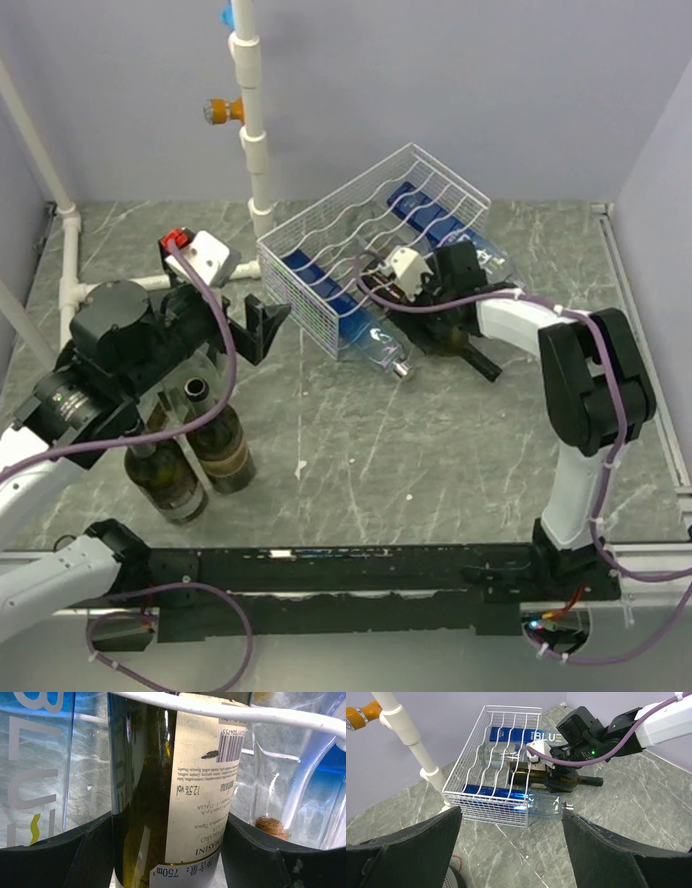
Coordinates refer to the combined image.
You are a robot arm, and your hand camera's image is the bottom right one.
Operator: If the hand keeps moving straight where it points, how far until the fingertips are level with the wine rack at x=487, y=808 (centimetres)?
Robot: About 17.0 cm, forward only.
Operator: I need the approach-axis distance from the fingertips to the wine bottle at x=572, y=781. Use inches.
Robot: 9.6 in or so.
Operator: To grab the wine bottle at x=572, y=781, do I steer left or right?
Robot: Right, I think.
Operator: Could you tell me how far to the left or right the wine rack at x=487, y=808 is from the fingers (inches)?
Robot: Something like 3.0 in to the left.
